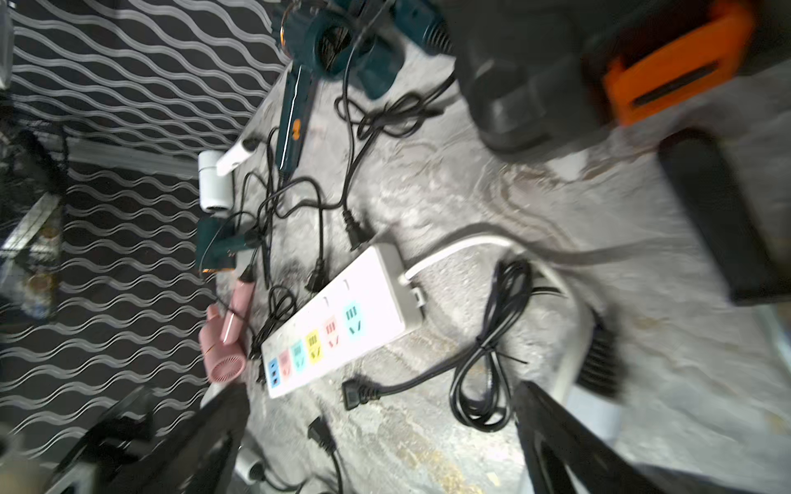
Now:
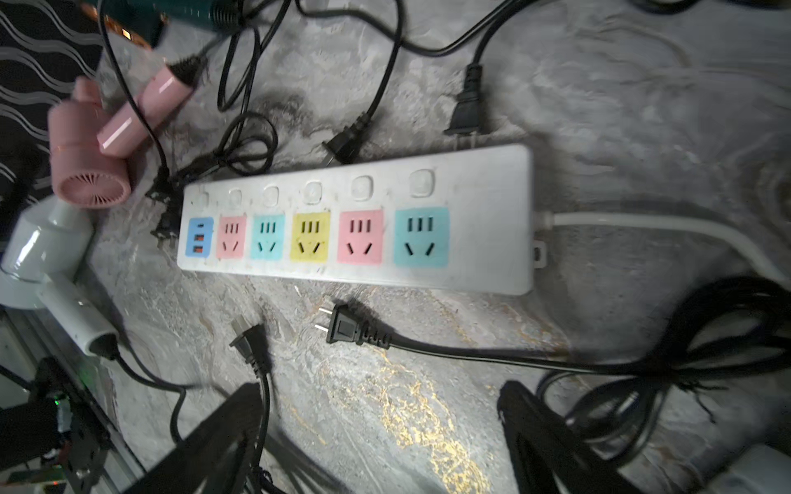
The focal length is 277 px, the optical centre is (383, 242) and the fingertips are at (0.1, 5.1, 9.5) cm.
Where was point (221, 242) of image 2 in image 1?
[283, 370]
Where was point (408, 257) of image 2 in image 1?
[353, 335]
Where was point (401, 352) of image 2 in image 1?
[387, 397]
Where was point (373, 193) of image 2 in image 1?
[328, 305]
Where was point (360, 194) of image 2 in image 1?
[324, 309]
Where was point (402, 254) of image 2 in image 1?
[350, 335]
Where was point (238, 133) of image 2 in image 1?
[274, 299]
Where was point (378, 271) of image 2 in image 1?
[346, 351]
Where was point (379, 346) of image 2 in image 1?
[373, 399]
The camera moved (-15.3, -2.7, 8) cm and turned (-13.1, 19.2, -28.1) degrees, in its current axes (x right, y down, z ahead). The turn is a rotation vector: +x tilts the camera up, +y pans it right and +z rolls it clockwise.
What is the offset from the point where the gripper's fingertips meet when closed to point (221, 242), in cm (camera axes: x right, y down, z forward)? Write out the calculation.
Same point in image 1: (283, 370)
Lens distortion: small
Corrected for the turn = (283, 370) rotated by (13.1, -19.2, 28.1) degrees = (127, 226)
Shift in x = 127 - 221 = -94 px
Pixels from centre = 127 - 383 = -256 px
Depth = (focal length · move right - pixels from centre · move ahead) / shift = (277 · (-15.3) - (-256) · 8) / (-94) = (-4238.1 - (-2048)) / (-94) = -2190.1 / (-94) = 23.3 cm
Right of the camera = (x - centre x) · depth / focal length = (221 - 383) · 23.3 / 277 = -13.6 cm
Down from the camera = (y - centre y) · depth / focal length = (242 - 242) · 23.3 / 277 = 0.0 cm
From the fingertips = (right, down, depth) - fingertips = (-13.6, 0.0, 23.3) - (0.1, 5.1, 9.5) = (-13.7, -5.1, 13.8) cm
If I closed now, would that point be between the fingertips? no
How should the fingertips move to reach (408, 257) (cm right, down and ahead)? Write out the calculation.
Same point in image 1: (353, 335)
Lens distortion: small
Corrected for the turn = (353, 335) rotated by (13.1, -19.2, 28.1) degrees = (229, 227)
Shift in x = 229 - 408 = -179 px
Pixels from centre = 229 - 383 = -154 px
Depth = (focal length · move right - pixels from centre · move ahead) / shift = (277 · (-15.3) - (-154) · 8) / (-179) = (-4238.1 - (-1232)) / (-179) = -3006.1 / (-179) = 16.8 cm
Right of the camera = (x - centre x) · depth / focal length = (408 - 383) · 16.8 / 277 = 1.5 cm
Down from the camera = (y - centre y) · depth / focal length = (257 - 242) · 16.8 / 277 = 0.9 cm
From the fingertips = (right, down, depth) - fingertips = (1.5, 0.9, 16.8) - (0.1, 5.1, 9.5) = (1.4, -4.2, 7.3) cm
If I closed now, would that point be between the fingertips? no
